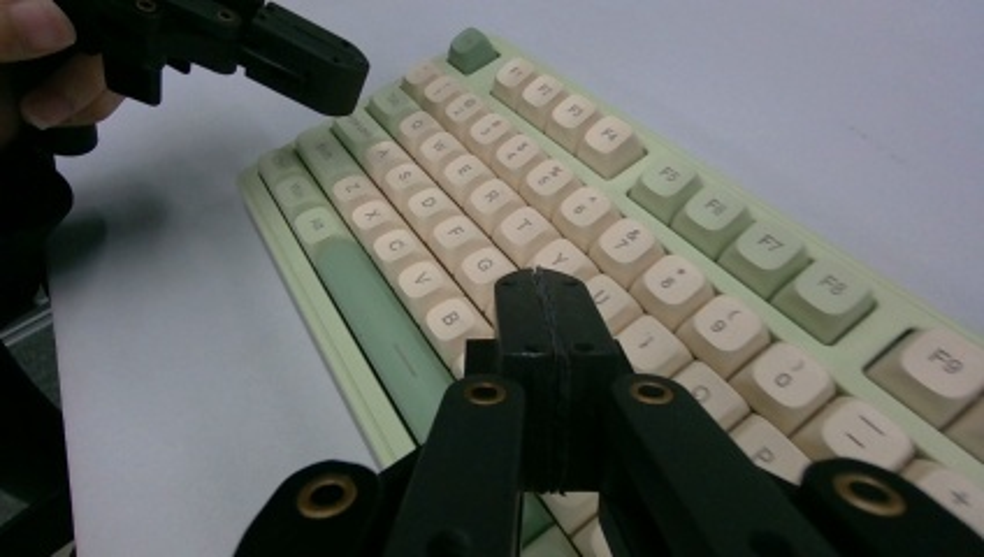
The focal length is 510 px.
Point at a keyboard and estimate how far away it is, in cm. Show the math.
Pixel: (483, 177)
Edges: (255, 227), (924, 304)
Size in the image = √((924 − 255)² + (304 − 227)²) = 673 px
True size ≈ 22.5 cm
Distance = focal length × true size ÷ size in the image = 510 × 22.5 ÷ 673 = 17.1 cm
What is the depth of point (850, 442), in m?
0.111
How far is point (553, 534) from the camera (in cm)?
11.4
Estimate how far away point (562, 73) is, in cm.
27.2
